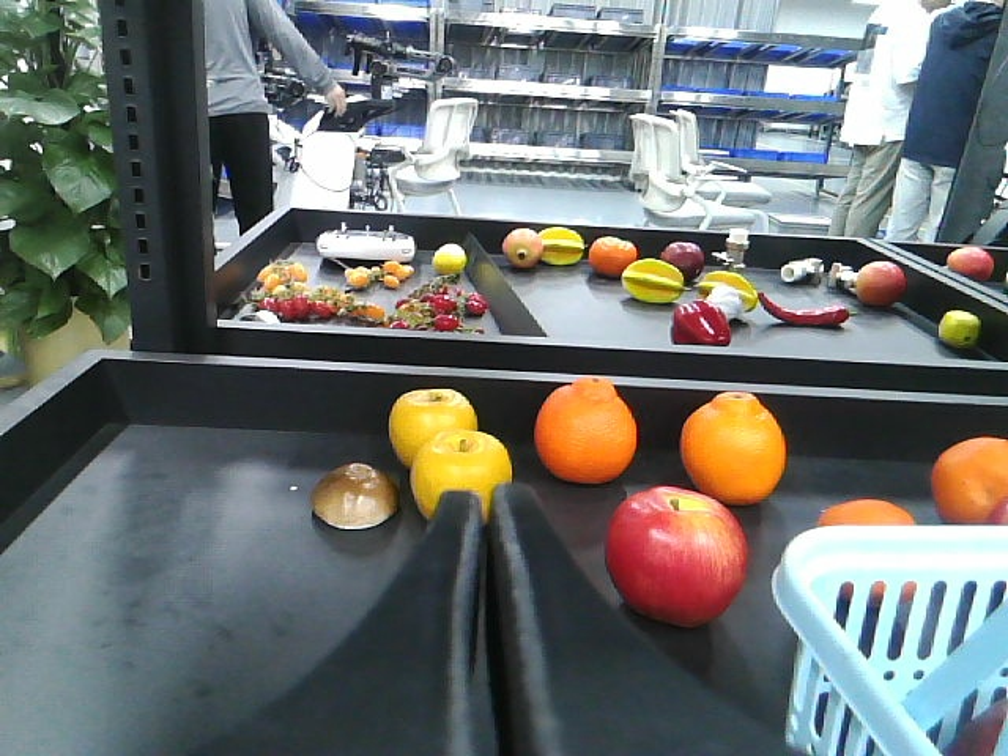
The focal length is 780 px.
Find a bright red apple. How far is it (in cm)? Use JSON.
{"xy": [678, 550], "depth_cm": 50.3}
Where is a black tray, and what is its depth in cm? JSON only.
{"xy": [180, 599], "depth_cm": 52.1}
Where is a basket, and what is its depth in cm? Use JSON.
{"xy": [898, 610], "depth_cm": 39.9}
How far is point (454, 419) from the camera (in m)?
0.69
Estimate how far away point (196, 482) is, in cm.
66.4
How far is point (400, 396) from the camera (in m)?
0.76
